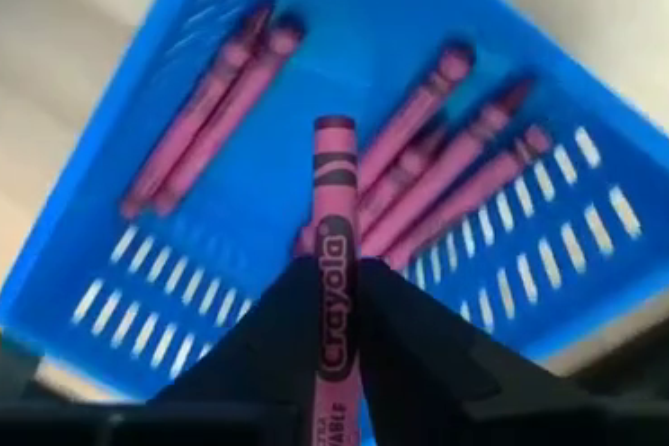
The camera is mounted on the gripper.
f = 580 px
To shrink the gap between the pink crayon at [236, 53] and the maroon crayon at [508, 164], which way in the picture should the pink crayon at [236, 53] be slid, right or left?
Answer: Right
If a wiper moved leftward across the whole photo, which would it pass later, the dark red crayon at [335, 445] or the maroon crayon at [508, 164]?
Answer: The dark red crayon
With y measured downward from the top of the image, whose center has the higher y number, the pink crayon at [236, 53] or the dark red crayon at [335, 445]?
Answer: The dark red crayon
Which of the maroon crayon at [508, 164] or the dark red crayon at [335, 445] leaves more empty space between itself and the bottom of the image?
Answer: The maroon crayon
